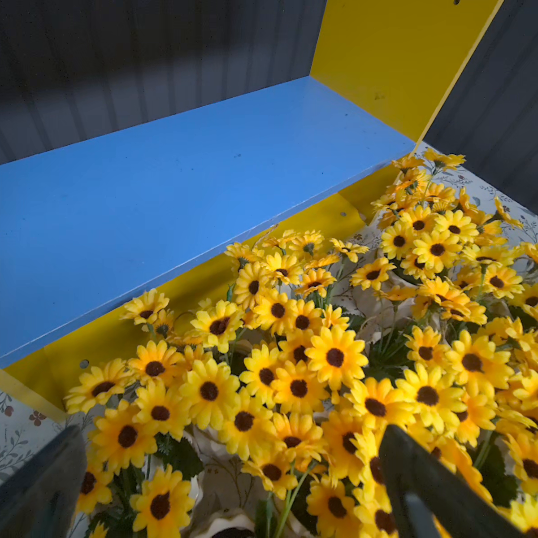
The blue board @ (x=74, y=217) is located 24.7 cm from the end effector's fingertips.
